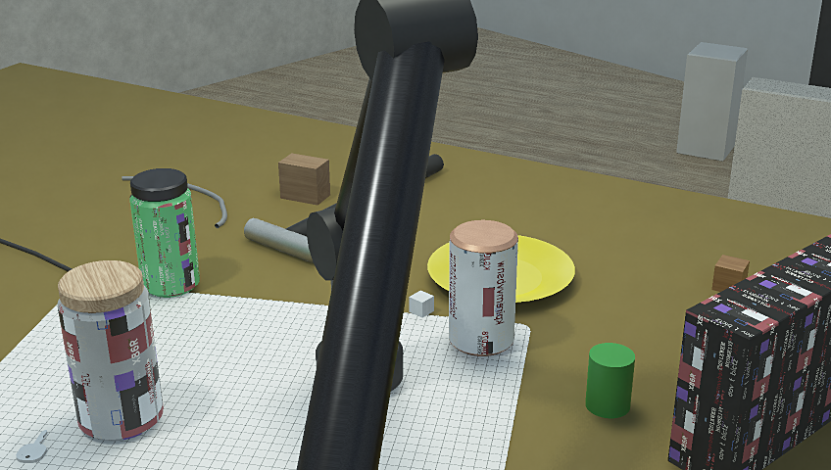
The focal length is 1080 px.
Between the can at pixel column 482, row 287 and the block at pixel column 421, row 304, how far is it? 0.12 m
The key at pixel column 32, row 450 and the spot at column 305, row 352: how much farther off is the second one? 0.14 m
delta depth the block at pixel column 421, row 304 vs the spot at column 739, row 379? 0.30 m
Can you see whether the spot at column 759, row 260 or the can at pixel column 482, row 287 is farther from the camera? the spot at column 759, row 260
Does the spot at column 613, row 390 appear closer to the camera than the spot at column 325, row 76 in this picture? yes
Looking at this photo, what's the depth of the spot at column 101, row 313? 0.89 m
